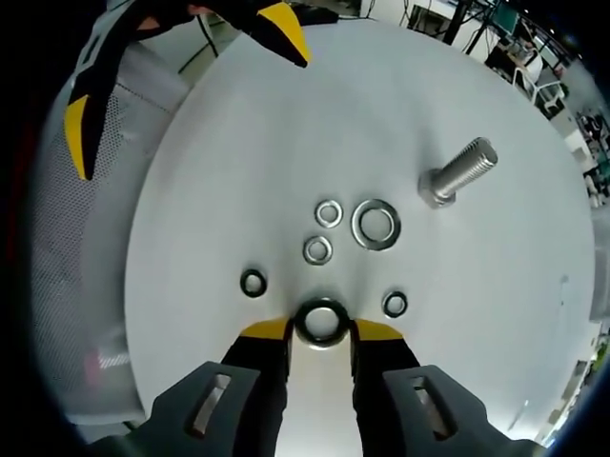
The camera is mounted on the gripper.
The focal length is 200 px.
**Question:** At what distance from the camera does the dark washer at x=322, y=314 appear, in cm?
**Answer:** I'd estimate 12.0 centimetres.

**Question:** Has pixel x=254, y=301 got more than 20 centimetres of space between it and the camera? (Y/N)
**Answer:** N

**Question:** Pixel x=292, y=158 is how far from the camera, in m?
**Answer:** It's roughly 0.141 metres from the lens.

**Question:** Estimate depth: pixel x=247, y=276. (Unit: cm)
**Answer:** Maybe 12.6 centimetres.

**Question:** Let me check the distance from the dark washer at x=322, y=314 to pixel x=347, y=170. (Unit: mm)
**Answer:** roughly 99 millimetres

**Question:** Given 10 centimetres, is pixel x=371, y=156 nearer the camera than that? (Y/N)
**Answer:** N

